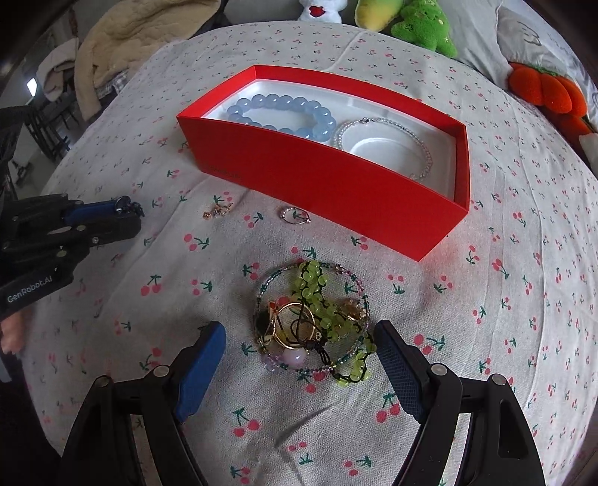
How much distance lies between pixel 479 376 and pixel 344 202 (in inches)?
5.29

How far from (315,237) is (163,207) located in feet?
0.379

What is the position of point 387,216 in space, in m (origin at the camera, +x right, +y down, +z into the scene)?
(0.046, -0.024, 0.113)

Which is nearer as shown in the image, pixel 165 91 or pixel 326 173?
pixel 326 173

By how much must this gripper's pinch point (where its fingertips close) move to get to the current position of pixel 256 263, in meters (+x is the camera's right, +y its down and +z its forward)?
(-0.027, -0.037, 0.002)

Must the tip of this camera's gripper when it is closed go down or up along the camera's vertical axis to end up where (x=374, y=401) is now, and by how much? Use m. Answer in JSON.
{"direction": "down", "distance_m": 0.034}

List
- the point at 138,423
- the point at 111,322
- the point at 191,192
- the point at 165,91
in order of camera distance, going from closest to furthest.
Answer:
the point at 138,423, the point at 111,322, the point at 191,192, the point at 165,91

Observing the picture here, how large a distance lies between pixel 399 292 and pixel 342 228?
0.051 metres

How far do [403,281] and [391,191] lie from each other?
5.4 cm

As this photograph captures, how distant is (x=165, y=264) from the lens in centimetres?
13.1

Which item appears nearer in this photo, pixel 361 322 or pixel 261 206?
pixel 361 322

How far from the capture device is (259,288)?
126 mm

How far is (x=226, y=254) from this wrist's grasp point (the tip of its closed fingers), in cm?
6.2

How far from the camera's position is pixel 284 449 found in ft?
0.280

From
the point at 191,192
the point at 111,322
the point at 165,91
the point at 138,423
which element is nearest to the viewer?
the point at 138,423

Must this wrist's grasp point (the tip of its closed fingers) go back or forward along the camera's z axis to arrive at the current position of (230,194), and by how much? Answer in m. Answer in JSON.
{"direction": "forward", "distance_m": 0.024}

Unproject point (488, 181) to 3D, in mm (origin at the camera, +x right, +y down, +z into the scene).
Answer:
(178, -78, 153)

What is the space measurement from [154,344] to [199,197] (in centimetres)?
10.4

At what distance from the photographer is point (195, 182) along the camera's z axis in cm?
15.6

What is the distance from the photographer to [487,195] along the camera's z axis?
15.0 cm

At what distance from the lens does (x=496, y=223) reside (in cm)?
14.0

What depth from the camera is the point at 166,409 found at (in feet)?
0.169

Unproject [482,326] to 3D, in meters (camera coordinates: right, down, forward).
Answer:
(0.115, 0.040, 0.107)

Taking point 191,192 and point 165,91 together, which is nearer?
point 191,192

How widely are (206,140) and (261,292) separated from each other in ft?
0.338

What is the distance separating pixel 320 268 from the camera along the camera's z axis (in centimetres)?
12.8

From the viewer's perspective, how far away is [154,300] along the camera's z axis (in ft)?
0.396
